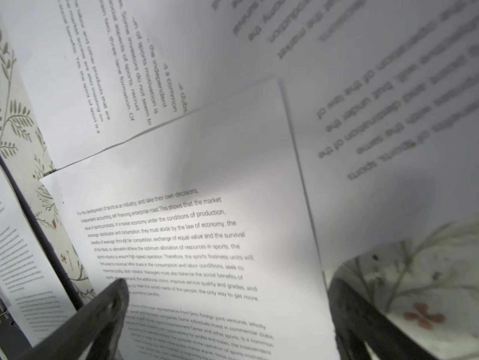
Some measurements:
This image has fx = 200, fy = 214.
Does the overlapping sheets near (x=201, y=218) lie closer than 0.7 inches to the tips of the claw? (yes/no)

no

